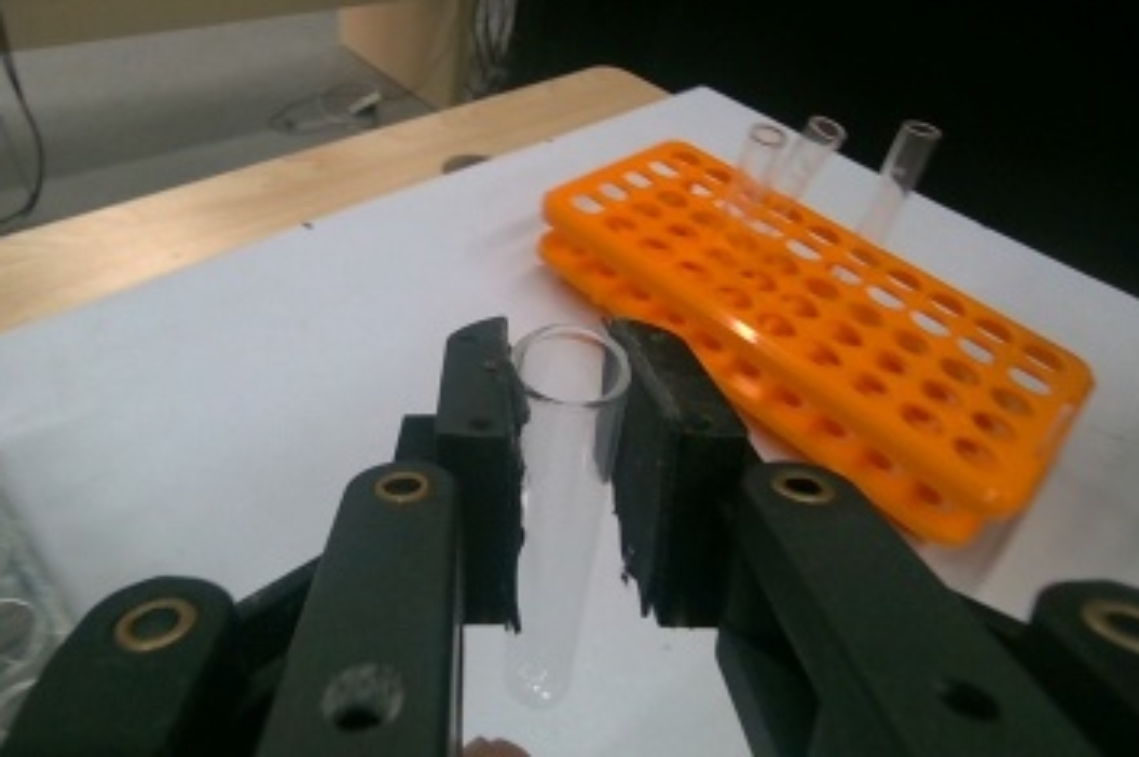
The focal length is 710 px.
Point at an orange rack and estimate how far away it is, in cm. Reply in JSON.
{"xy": [884, 373], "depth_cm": 29.4}
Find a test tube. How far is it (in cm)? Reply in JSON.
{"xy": [567, 357], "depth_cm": 10.1}
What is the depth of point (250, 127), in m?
1.791
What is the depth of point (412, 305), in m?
0.360
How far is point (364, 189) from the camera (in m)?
0.469
